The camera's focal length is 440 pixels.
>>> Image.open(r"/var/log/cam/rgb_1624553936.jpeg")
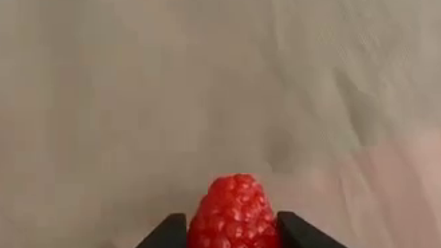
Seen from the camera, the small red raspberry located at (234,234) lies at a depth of 98 mm.
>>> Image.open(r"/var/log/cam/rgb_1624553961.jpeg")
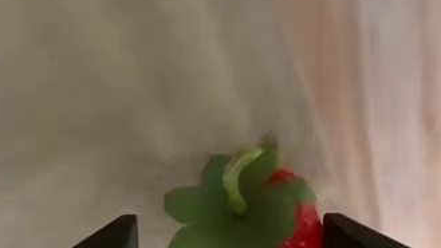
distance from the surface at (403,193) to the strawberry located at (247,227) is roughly 53 mm
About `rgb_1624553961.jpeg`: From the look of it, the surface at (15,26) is 106 mm from the camera.
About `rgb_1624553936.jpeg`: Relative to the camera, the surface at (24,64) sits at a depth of 129 mm.
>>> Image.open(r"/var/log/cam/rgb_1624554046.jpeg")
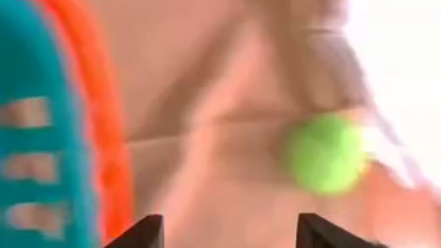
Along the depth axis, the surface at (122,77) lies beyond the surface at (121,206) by 78 mm.
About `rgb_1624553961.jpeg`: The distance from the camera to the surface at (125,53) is 110 mm.
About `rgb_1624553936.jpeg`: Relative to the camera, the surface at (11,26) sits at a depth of 129 mm.
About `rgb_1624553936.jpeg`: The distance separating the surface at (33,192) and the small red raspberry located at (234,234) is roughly 66 mm.
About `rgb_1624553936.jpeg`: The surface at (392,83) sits 126 mm from the camera.
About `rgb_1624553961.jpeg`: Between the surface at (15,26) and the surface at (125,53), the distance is 28 mm.
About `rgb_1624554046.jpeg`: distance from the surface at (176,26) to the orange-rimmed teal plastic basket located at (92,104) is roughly 112 mm
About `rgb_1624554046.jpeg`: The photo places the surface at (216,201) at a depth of 275 mm.
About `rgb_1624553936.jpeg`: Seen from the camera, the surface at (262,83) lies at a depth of 127 mm.
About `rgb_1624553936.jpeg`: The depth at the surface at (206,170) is 126 mm.
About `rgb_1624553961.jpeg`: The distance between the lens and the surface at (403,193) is 130 mm.
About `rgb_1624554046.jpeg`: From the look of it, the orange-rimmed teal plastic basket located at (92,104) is 160 mm from the camera.
